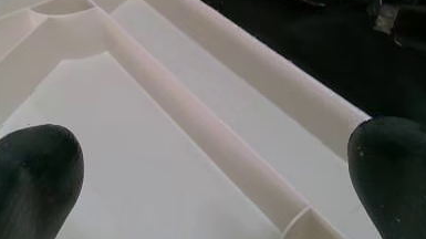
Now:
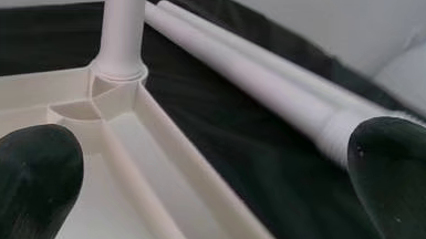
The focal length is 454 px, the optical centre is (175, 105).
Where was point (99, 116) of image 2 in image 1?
[92, 5]
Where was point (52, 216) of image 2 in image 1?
on the gripper
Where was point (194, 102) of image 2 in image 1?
out of view
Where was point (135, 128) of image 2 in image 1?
[143, 12]
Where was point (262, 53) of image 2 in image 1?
out of view
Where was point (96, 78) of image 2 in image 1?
out of view
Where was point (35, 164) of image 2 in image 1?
on the gripper
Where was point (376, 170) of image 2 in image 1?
on the gripper
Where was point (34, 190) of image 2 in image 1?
on the gripper
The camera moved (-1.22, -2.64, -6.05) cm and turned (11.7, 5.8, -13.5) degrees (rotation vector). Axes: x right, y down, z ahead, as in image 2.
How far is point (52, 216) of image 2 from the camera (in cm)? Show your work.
Match in image 1: it moves with the camera, so can't triangulate
Estimated depth ≈ 8.3 cm
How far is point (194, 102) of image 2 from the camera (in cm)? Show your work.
Match in image 1: out of view, so can't triangulate
Estimated depth ≈ 44.3 cm
